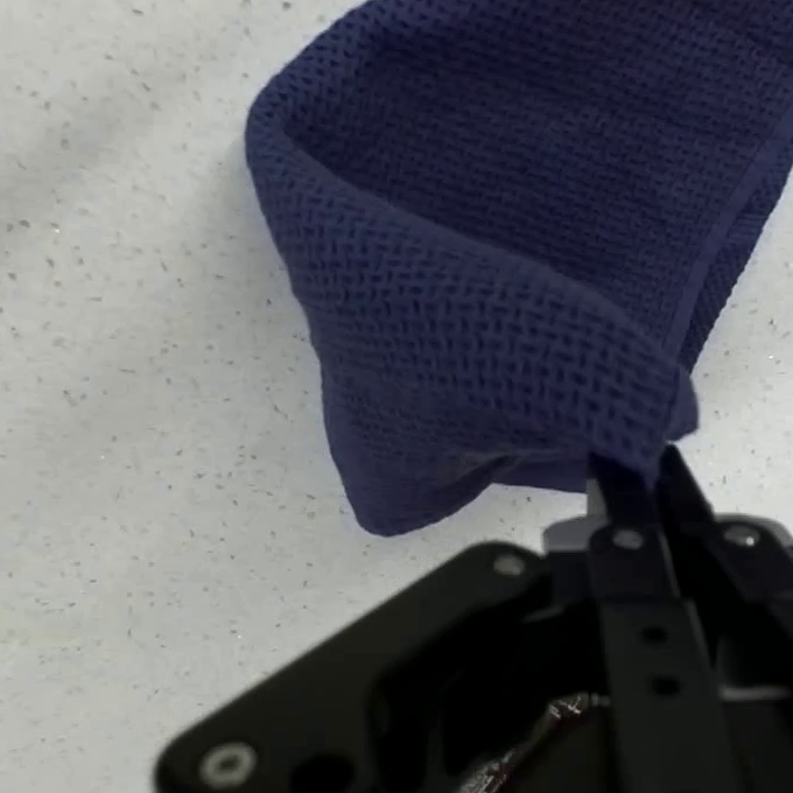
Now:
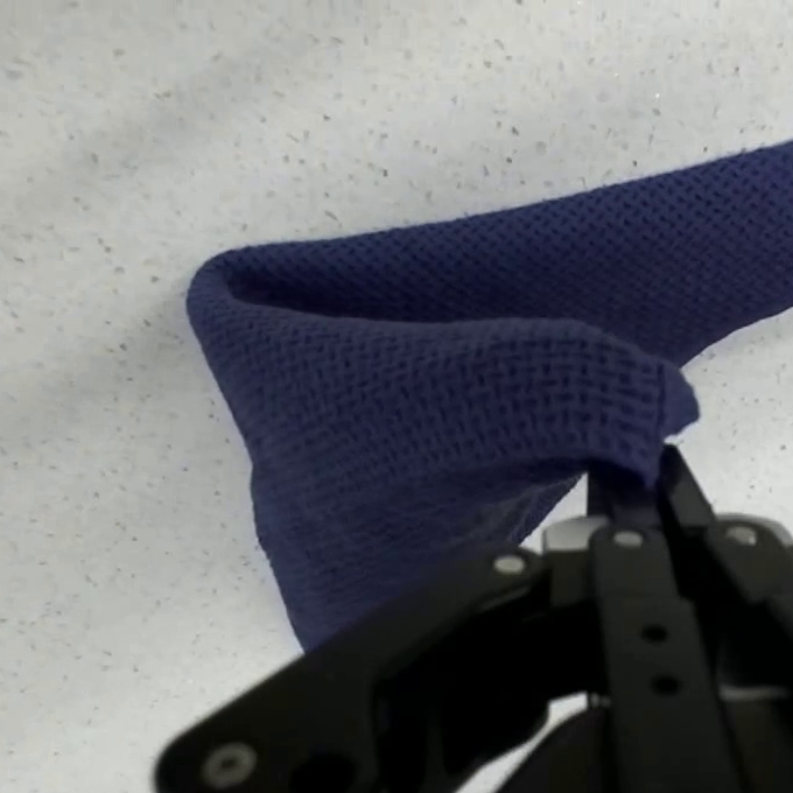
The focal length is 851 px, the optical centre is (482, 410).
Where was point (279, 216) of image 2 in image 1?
out of view
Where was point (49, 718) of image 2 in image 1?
[265, 586]
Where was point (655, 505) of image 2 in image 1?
on the gripper
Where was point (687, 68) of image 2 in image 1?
out of view
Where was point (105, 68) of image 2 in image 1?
out of view
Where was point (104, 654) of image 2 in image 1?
[307, 499]
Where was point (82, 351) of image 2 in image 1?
[224, 119]
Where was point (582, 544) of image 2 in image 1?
on the gripper
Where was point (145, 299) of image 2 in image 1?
[279, 34]
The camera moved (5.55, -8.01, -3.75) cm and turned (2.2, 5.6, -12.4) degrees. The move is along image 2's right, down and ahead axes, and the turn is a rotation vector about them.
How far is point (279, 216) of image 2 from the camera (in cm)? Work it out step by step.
In image 1: out of view, so can't triangulate
Depth ≈ 28.7 cm
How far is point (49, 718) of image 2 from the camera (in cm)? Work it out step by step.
In image 1: (265, 586)
Lens distortion: small
With the camera's turn undone = (265, 586) rotated by (-2.2, -5.6, 12.4) degrees = (134, 564)
Shift in y = 564 - 718 = -154 px
Pixels from centre = 564 - 410 = 154 px
Depth = (focal length · move down - pixels from centre · move ahead) / shift = (851 · (-8.01) - 154 · (-3.75)) / (-154) = (-6816.51 - (-577.5)) / (-154) = -6239.01 / (-154) = 40.5 cm
